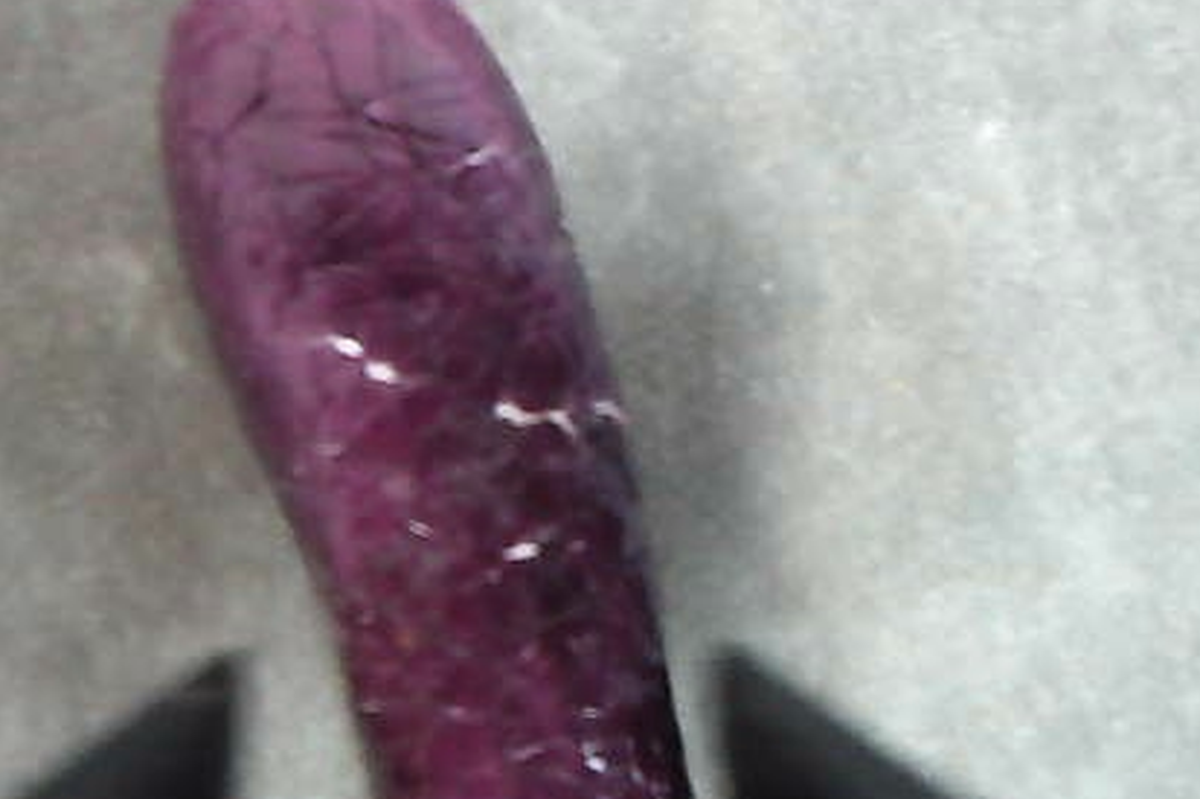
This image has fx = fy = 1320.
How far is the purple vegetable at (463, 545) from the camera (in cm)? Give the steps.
True size ~ 3.1 cm
Endpoints: (322, 589), (634, 494)
Size in the image = sqrt((634 - 322)**2 + (589 - 494)**2) = 326 px
Depth = focal length * true size / size in the image = 1320 * 3.1 / 326 = 12.6 cm
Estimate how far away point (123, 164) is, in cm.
15.5
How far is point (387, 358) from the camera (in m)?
0.119
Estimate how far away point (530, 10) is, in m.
0.163
